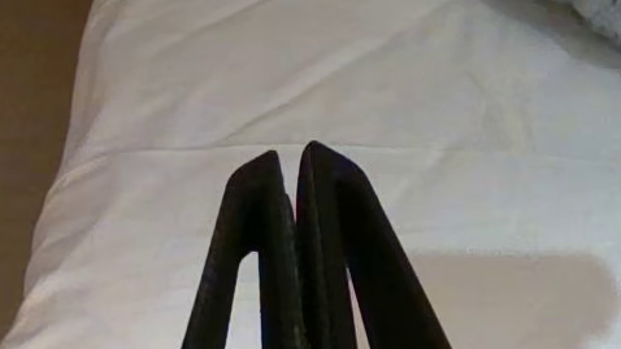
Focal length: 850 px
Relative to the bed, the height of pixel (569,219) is 0 millimeters.
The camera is 339 millimeters above the bed.
